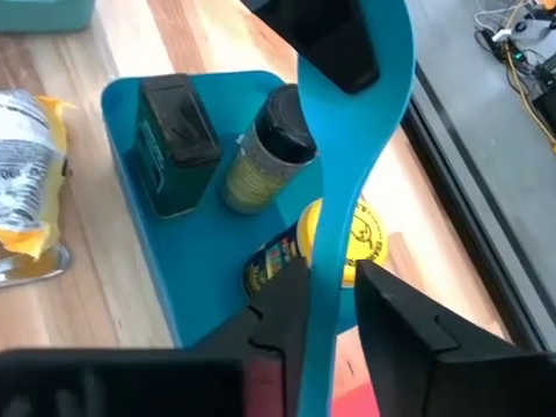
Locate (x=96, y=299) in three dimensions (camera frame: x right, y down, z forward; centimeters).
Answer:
(-11.2, 5.6, 23.9)

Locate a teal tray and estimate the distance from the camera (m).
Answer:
(194, 253), 0.272 m

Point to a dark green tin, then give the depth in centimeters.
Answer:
(175, 144), 20.5 centimeters

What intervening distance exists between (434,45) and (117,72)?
2318 millimetres

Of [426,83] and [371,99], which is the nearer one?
[371,99]

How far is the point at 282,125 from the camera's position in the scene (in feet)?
0.684

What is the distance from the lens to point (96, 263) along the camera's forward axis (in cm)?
24.6

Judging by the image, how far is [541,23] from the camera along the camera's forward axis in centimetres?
267.7

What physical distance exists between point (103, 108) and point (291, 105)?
0.106 metres

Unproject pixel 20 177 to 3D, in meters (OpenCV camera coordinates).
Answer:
(-0.140, -0.017, 0.213)

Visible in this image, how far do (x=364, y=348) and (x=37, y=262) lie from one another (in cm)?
21.6

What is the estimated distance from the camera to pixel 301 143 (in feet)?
0.688

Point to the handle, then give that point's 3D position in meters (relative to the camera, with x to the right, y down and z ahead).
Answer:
[321, 290], at (0.011, 0.021, 0.097)

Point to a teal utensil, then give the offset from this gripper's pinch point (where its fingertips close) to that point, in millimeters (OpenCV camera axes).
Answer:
(335,173), offset (0, -29, -1)

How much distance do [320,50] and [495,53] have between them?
287.3 cm

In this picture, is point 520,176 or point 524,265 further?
point 520,176

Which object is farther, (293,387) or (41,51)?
(41,51)

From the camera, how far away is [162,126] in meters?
0.207

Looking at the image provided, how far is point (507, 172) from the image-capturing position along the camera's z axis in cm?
195.9

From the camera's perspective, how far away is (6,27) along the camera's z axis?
27.3cm

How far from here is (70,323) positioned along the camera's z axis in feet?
0.751

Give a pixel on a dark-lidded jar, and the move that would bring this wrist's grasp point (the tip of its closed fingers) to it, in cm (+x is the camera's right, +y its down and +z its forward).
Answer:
(268, 151), offset (-2.2, -5.3, 11.5)
